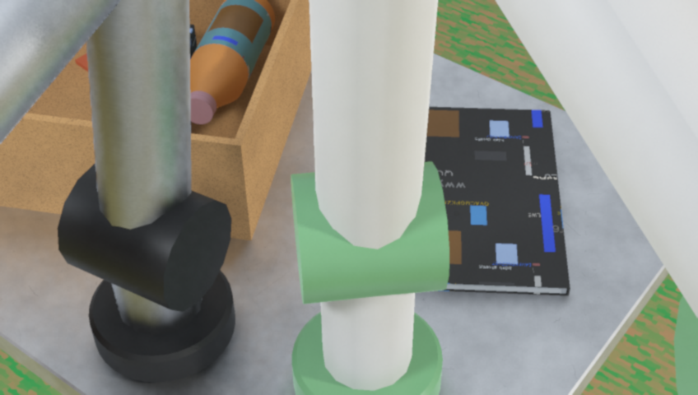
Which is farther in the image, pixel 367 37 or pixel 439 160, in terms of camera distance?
pixel 439 160

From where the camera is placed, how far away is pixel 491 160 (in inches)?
42.07

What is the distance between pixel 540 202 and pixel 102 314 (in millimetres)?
418

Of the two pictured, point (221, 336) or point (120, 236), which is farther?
point (221, 336)

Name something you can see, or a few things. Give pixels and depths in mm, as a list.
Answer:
- bottle [228, 55]: 1062 mm

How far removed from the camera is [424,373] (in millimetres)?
859

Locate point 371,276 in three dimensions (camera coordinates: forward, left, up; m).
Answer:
(0.736, -0.015, -0.054)

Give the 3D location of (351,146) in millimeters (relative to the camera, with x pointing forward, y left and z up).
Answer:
(651, -1, 31)

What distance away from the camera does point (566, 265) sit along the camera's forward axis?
970mm

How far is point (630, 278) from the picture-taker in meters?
0.973

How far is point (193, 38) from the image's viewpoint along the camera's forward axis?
1.149 metres

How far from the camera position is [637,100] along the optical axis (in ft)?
1.337

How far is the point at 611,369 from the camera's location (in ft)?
6.483

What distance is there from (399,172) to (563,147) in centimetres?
46.5

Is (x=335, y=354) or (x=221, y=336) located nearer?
(x=335, y=354)

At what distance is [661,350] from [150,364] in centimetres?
136.1

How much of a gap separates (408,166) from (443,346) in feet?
0.948

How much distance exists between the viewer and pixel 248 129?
0.947 m
